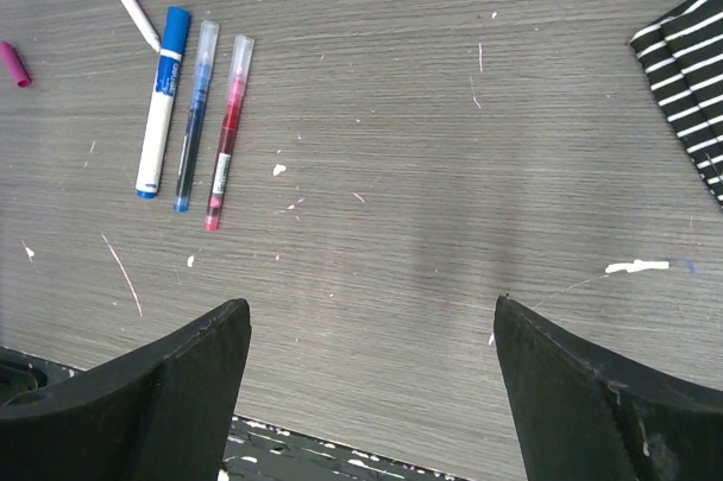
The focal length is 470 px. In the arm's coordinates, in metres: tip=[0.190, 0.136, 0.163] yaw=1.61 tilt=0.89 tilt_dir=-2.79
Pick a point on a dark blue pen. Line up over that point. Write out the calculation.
Dark blue pen: at (209, 30)
Going straight down, the gripper lands at: (457, 269)
Error right in the picture ≈ -0.178 m
Error up in the picture ≈ 0.169 m
Picture right, in the arm's axes = (cos(yaw), sin(yaw)) = (cos(1.61), sin(1.61)) = (-0.039, 0.999)
Picture up, in the arm's axes = (-sin(yaw), cos(yaw)) = (-0.999, -0.039)
Move = error right × picture right + error up × picture up = -0.178 × (-0.039, 0.999) + 0.169 × (-0.999, -0.039) = (-0.162, -0.184) m
Goal = tip + move = (0.190, 0.136) + (-0.162, -0.184) = (0.028, -0.048) m
Length of the move = √((-0.162)² + (-0.184)²) = 0.245 m
Lined up to begin with (within 0.02 m)? 0.245 ≥ 0.02, so no
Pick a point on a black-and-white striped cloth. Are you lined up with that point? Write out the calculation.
Black-and-white striped cloth: at (698, 54)
Going straight down, the gripper lands at: (457, 269)
Error right in the picture ≈ 0.124 m
Error up in the picture ≈ 0.113 m
Picture right, in the arm's axes = (cos(yaw), sin(yaw)) = (cos(1.61), sin(1.61)) = (-0.039, 0.999)
Picture up, in the arm's axes = (-sin(yaw), cos(yaw)) = (-0.999, -0.039)
Move = error right × picture right + error up × picture up = 0.124 × (-0.039, 0.999) + 0.113 × (-0.999, -0.039) = (-0.118, 0.119) m
Goal = tip + move = (0.190, 0.136) + (-0.118, 0.119) = (0.072, 0.255) m
Length of the move = √((-0.118)² + 0.119²) = 0.168 m
Lined up (within 0.02 m)? 0.168 ≥ 0.02, so no
